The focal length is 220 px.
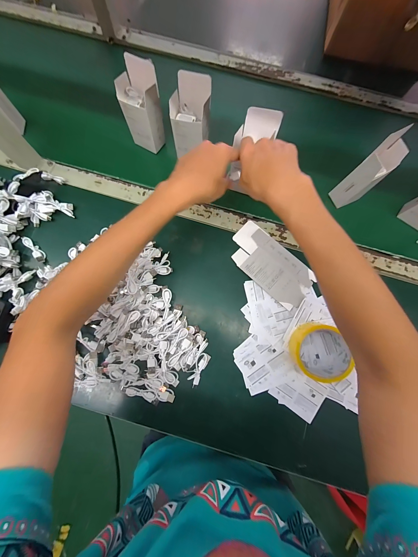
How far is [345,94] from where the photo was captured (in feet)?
1.806

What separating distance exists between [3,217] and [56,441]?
0.426 metres

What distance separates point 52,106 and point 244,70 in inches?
19.65

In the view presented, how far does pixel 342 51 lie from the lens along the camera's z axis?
54.2 centimetres

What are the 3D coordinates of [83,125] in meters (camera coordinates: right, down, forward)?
(-0.356, -0.433, 0.615)

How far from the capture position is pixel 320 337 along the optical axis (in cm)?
40.2

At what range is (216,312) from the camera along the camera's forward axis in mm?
430

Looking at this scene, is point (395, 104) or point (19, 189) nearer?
point (19, 189)

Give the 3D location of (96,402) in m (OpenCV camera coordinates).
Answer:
(-0.197, 0.217, 0.380)

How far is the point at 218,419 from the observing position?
39.3 centimetres

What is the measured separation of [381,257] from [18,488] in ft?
2.070

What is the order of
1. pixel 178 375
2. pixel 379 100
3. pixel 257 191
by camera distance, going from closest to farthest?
pixel 257 191 → pixel 178 375 → pixel 379 100

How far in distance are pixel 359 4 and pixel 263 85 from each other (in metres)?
0.230

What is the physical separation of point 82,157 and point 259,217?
56.3cm

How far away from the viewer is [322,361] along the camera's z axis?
39.5 cm

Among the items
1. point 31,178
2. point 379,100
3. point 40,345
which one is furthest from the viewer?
point 379,100

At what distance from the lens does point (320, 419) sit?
15.25 inches

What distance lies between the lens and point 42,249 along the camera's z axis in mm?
442

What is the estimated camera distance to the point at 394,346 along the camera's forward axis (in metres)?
0.230

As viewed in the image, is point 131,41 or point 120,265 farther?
point 131,41

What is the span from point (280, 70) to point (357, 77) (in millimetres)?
206

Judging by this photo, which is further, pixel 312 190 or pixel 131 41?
pixel 131 41

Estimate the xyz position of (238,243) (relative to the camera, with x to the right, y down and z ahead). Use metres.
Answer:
(0.061, -0.074, 0.455)
